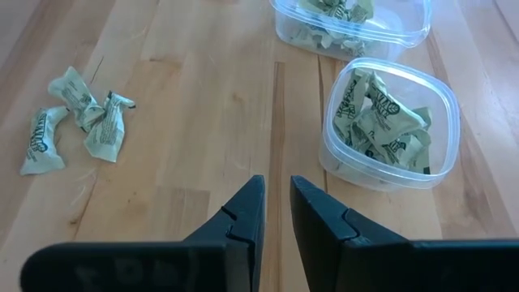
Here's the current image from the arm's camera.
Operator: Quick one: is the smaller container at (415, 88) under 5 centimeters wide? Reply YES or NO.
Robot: NO
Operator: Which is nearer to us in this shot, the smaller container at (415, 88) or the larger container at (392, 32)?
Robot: That's the smaller container.
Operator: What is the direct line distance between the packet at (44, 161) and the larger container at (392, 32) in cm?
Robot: About 29.7 centimeters.
